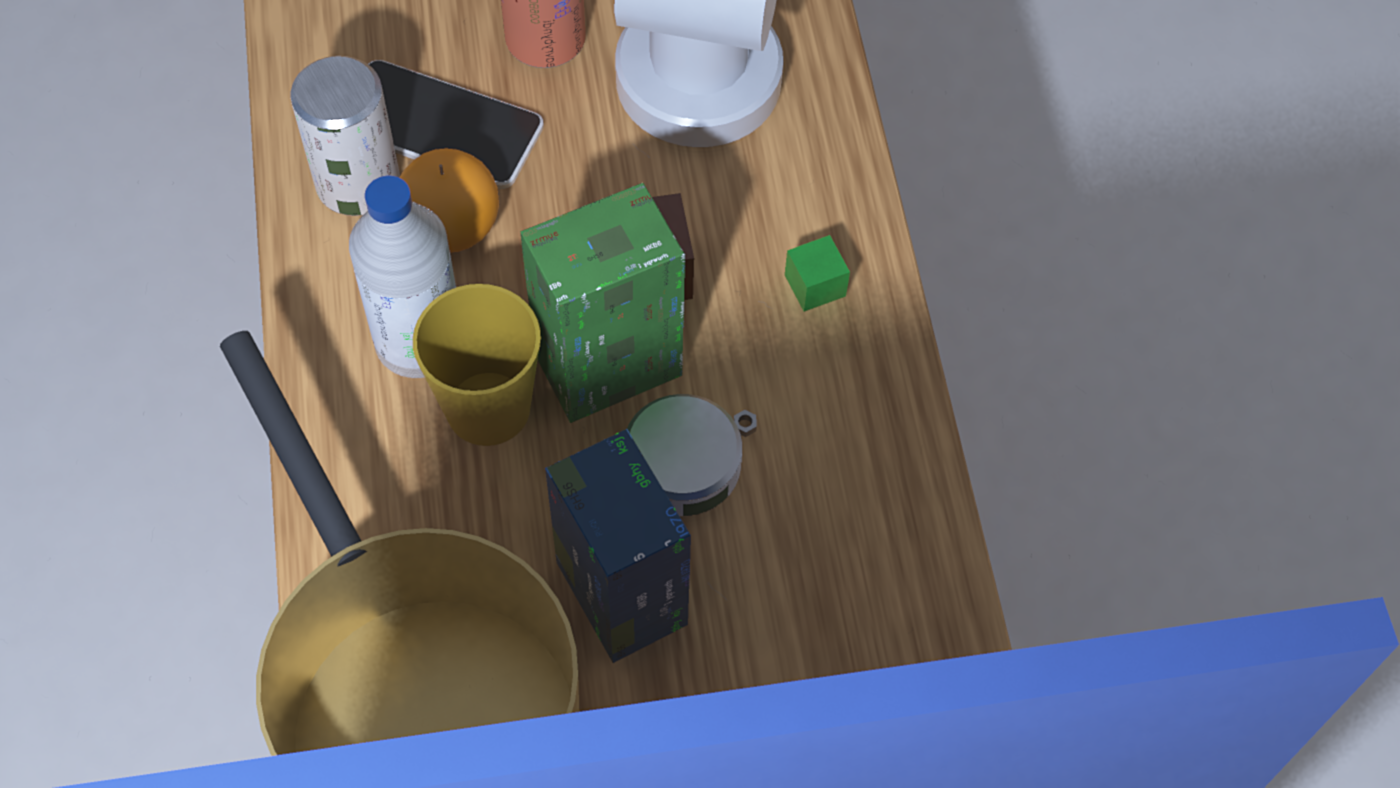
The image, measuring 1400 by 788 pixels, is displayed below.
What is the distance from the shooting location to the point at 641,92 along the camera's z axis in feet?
4.975

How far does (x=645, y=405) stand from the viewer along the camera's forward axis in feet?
4.675

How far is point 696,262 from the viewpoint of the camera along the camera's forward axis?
1484 mm

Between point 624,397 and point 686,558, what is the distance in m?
0.217

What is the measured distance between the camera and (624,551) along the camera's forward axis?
1.202m

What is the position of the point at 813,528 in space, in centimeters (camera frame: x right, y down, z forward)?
(8.1, 9.6, 138.0)

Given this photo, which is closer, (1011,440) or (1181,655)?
(1181,655)

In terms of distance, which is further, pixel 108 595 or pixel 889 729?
pixel 108 595

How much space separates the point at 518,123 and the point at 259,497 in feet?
2.251

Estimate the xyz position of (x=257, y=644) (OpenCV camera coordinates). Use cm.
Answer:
(-45.1, 25.5, 196.7)

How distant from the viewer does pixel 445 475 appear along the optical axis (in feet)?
4.577

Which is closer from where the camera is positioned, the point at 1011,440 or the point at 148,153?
the point at 1011,440

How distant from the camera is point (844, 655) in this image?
1.335 metres

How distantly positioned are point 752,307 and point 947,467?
7.64 inches

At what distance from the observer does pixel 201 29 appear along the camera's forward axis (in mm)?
2337

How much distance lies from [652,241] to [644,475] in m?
0.167

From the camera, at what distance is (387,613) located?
1.340 m

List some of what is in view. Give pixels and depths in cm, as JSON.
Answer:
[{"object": "cube", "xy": [816, 273], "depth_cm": 144.0}, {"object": "cup", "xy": [478, 358], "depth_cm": 141.5}]
